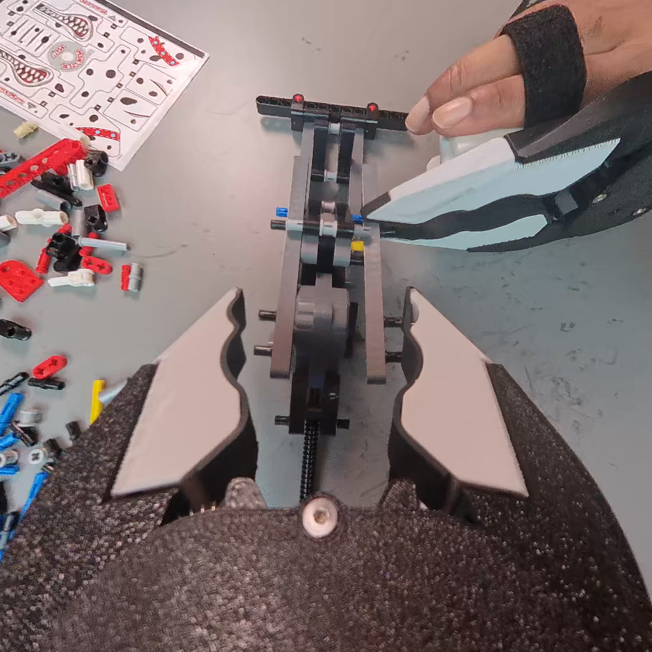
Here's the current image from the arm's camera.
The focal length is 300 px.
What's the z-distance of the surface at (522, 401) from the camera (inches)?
3.1 in.

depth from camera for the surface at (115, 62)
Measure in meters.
0.206 m.

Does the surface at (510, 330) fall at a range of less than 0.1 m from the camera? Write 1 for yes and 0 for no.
0

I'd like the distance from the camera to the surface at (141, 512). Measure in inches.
2.2 in.

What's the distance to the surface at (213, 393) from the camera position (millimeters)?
81 mm.

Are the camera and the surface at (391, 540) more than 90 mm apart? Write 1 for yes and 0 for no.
0

